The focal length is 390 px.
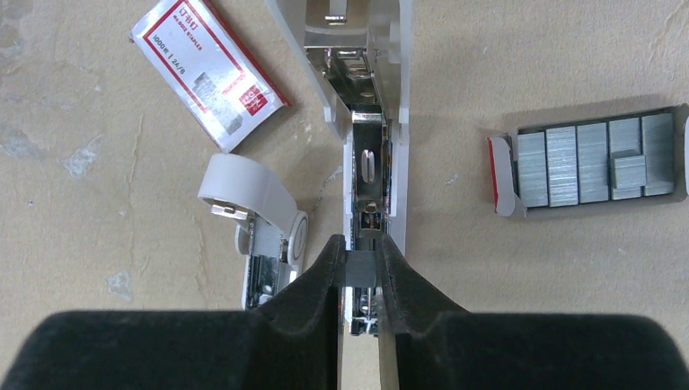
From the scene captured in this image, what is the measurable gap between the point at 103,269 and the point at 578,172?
0.814 feet

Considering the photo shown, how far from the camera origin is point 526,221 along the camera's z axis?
0.588 feet

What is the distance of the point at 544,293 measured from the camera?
0.602 ft

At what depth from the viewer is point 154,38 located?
0.582 feet

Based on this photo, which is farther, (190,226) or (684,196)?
(190,226)

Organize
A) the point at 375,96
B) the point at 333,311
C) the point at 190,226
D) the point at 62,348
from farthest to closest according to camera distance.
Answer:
the point at 190,226
the point at 375,96
the point at 333,311
the point at 62,348

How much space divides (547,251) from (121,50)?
229mm

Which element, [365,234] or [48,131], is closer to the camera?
[365,234]

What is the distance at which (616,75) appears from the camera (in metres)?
0.16

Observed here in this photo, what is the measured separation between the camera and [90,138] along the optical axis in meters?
0.21

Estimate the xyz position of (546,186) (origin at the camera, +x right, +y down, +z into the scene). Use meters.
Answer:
(0.090, -0.004, 0.168)

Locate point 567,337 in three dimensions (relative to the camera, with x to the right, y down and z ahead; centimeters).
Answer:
(1.9, 1.2, 3.1)

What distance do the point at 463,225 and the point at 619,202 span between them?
7.0cm

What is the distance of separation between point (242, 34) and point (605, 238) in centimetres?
19.6

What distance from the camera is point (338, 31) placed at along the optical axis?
0.07 metres

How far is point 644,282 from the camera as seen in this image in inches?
6.89

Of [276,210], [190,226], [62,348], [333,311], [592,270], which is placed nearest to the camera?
[62,348]

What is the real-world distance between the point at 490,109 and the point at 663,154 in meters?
0.07

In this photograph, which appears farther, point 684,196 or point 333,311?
point 684,196

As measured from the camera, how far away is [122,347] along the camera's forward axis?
33 millimetres

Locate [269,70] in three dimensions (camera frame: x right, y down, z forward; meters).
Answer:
(-0.035, -0.059, 0.187)

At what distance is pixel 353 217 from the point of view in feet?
0.52
